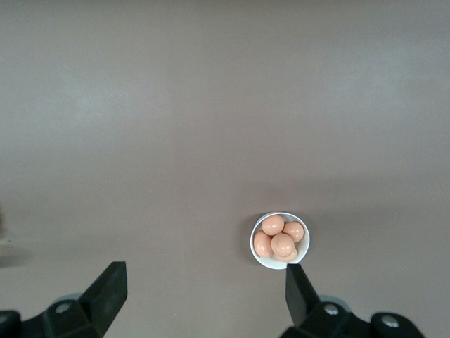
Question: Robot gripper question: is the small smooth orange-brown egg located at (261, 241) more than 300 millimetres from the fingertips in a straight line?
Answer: yep

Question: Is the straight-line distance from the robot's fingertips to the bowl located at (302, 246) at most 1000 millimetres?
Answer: yep

